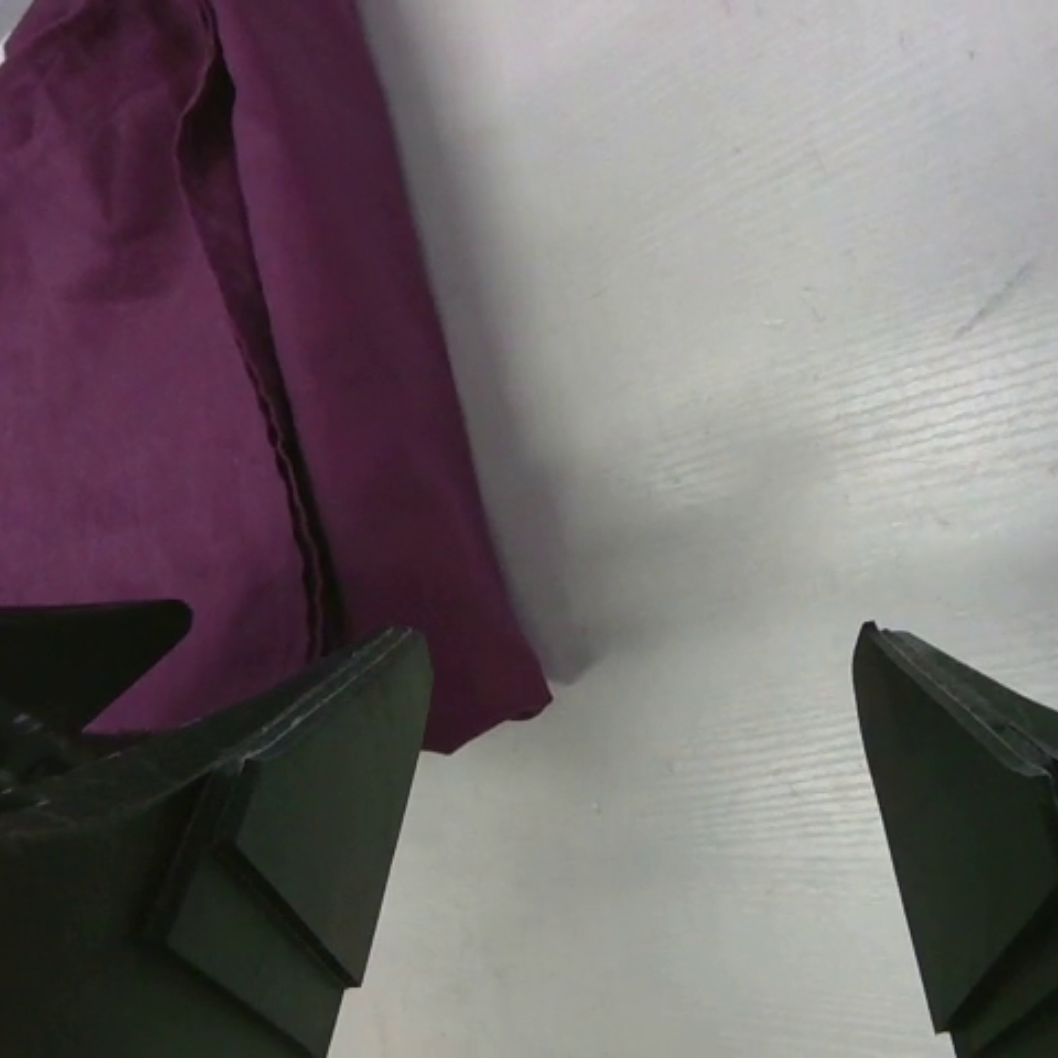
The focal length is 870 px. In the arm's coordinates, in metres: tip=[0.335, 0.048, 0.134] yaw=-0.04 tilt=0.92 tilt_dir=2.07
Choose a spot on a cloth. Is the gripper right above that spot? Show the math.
Cloth: pixel (201, 408)
Going straight down, the gripper lands at: (872, 548)
Offset right in the picture: about -0.287 m
Offset up in the picture: about 0.042 m
Picture right, in the arm's axes = (cos(yaw), sin(yaw)) = (cos(-0.04), sin(-0.04)) = (0.999, -0.040)
Picture up, in the arm's axes = (-sin(yaw), cos(yaw)) = (0.040, 0.999)
Move = offset right * picture right + offset up * picture up = -0.287 * (0.999, -0.040) + 0.042 * (0.040, 0.999) = (-0.285, 0.053) m
New position = tip + move = (0.335, 0.048) + (-0.285, 0.053) = (0.050, 0.101) m
Length of the move = sqrt((-0.285)^2 + 0.053^2) = 0.290 m
Lined up (within 0.02 m)? 0.290 >= 0.02, so no
